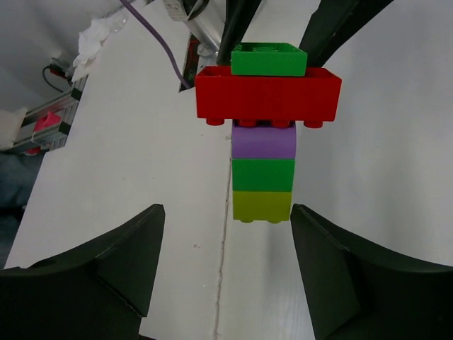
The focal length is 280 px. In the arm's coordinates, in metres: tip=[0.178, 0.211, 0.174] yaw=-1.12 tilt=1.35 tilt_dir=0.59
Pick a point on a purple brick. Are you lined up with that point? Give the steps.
Purple brick: pixel (260, 142)
Spot straight below the gripper: (233, 217)
Error right in the picture ≈ 0.030 m
Error up in the picture ≈ 0.025 m
Picture right, in the arm's axes = (cos(yaw), sin(yaw)) = (cos(-1.12), sin(-1.12)) = (0.436, -0.900)
Picture up, in the arm's axes = (-sin(yaw), cos(yaw)) = (0.900, 0.436)
Move = error right * picture right + error up * picture up = 0.030 * (0.436, -0.900) + 0.025 * (0.900, 0.436) = (0.036, -0.016) m
New position = tip + move = (0.178, 0.211) + (0.036, -0.016) = (0.214, 0.195) m
Length of the move = sqrt(0.036^2 + (-0.016)^2) = 0.039 m
Lined up (within 0.02 m)? 0.039 >= 0.02, so no
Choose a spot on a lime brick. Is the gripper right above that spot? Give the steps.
Lime brick: pixel (271, 207)
Spot straight below the gripper: (233, 217)
Error right in the picture ≈ 0.021 m
Error up in the picture ≈ 0.003 m
Picture right, in the arm's axes = (cos(yaw), sin(yaw)) = (cos(-1.12), sin(-1.12)) = (0.436, -0.900)
Picture up, in the arm's axes = (-sin(yaw), cos(yaw)) = (0.900, 0.436)
Move = error right * picture right + error up * picture up = 0.021 * (0.436, -0.900) + 0.003 * (0.900, 0.436) = (0.012, -0.018) m
New position = tip + move = (0.178, 0.211) + (0.012, -0.018) = (0.190, 0.193) m
Length of the move = sqrt(0.012^2 + (-0.018)^2) = 0.022 m
Lined up (within 0.02 m)? 0.022 >= 0.02, so no
